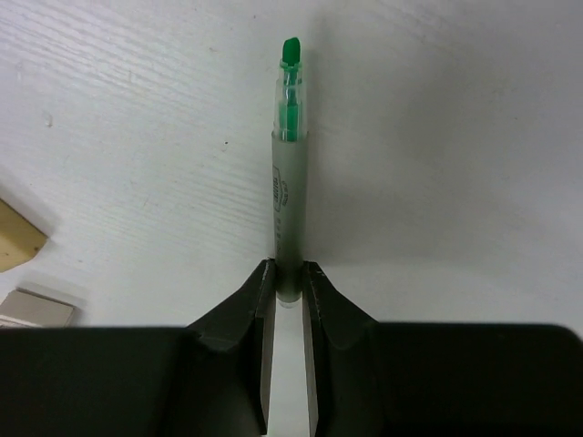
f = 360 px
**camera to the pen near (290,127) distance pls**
4.0 inches

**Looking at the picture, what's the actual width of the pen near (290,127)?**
0.4 inches

